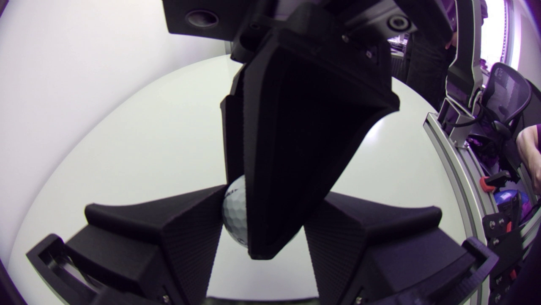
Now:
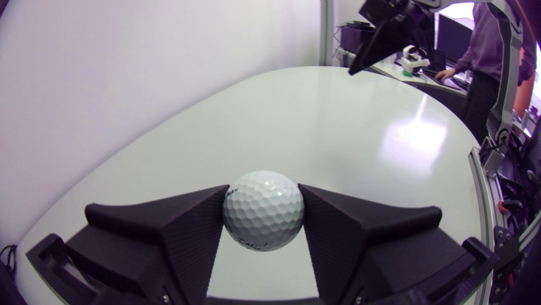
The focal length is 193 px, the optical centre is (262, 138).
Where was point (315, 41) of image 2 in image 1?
hidden
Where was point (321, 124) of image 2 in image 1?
[210, 128]
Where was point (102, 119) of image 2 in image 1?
[8, 174]
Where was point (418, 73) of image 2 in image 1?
hidden
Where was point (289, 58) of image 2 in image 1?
[194, 53]
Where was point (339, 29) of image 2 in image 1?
hidden
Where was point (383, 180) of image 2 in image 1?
hidden
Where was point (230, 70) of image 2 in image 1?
[121, 83]
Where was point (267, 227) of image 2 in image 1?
moved
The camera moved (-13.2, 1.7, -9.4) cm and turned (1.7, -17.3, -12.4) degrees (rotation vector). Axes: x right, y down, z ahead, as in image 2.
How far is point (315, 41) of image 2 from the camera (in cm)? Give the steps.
Same point in image 1: hidden, so can't triangulate
Estimated depth: about 126.9 cm
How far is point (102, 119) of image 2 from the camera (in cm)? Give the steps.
Same point in image 1: (8, 174)
Lens distortion: too large to triangulate
Estimated depth: about 37.9 cm
